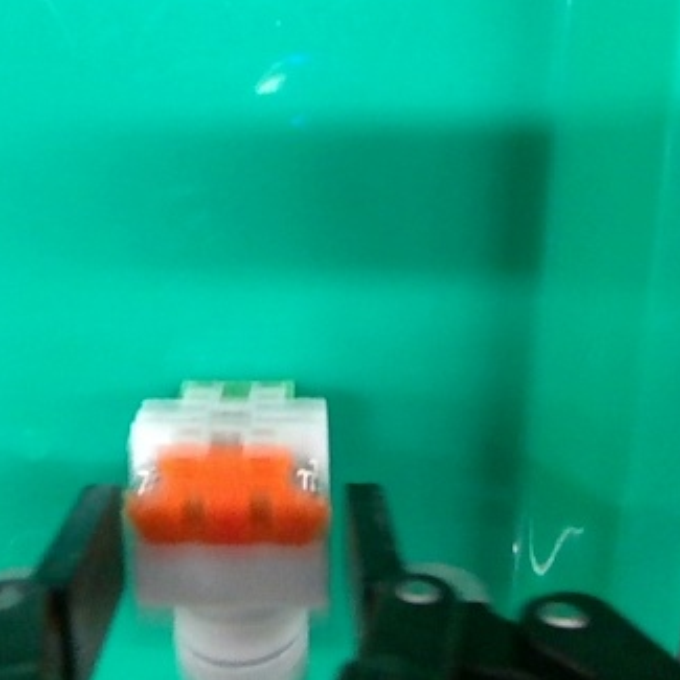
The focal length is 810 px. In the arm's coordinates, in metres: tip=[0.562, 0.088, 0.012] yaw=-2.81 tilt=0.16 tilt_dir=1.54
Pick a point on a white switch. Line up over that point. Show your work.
White switch: pixel (231, 513)
Where the gripper would land: (233, 564)
Error right in the picture ~ 0.002 m
Error up in the picture ~ 0.021 m
Picture right, in the arm's axes = (cos(yaw), sin(yaw)) = (cos(-2.81), sin(-2.81)) = (-0.946, -0.326)
Picture up, in the arm's axes = (-sin(yaw), cos(yaw)) = (0.326, -0.946)
Move = error right * picture right + error up * picture up = 0.002 * (-0.946, -0.326) + 0.021 * (0.326, -0.946) = (0.005, -0.021) m
New position = tip + move = (0.562, 0.088) + (0.005, -0.021) = (0.567, 0.067) m
Length of the move = sqrt(0.005**2 + (-0.021)**2) = 0.022 m
Already lined up (within 0.02 m)? 0.022 >= 0.02, so no
